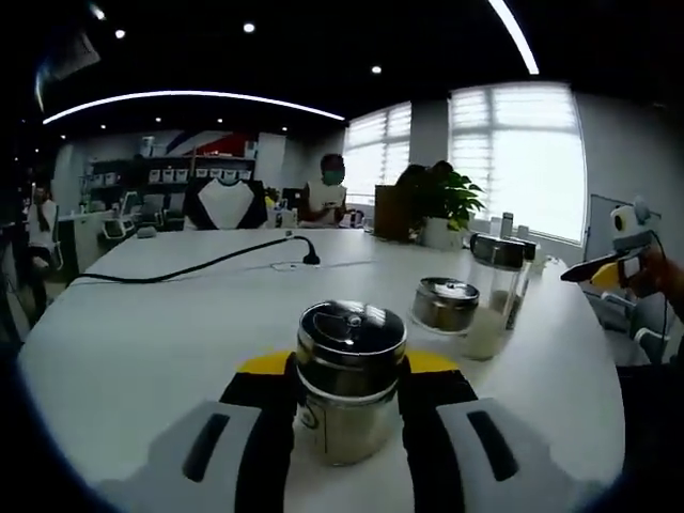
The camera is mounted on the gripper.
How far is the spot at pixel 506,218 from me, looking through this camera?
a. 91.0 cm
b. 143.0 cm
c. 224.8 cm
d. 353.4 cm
a. 91.0 cm
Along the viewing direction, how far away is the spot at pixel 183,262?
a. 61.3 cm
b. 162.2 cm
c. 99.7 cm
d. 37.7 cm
d. 37.7 cm
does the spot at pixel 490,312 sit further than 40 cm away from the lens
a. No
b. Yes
a. No
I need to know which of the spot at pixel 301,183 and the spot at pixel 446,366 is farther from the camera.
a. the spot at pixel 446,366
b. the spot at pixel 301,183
b. the spot at pixel 301,183
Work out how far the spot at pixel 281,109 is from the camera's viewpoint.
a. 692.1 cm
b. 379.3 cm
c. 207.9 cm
b. 379.3 cm
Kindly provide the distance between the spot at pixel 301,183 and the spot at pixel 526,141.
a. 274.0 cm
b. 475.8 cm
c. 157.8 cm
b. 475.8 cm
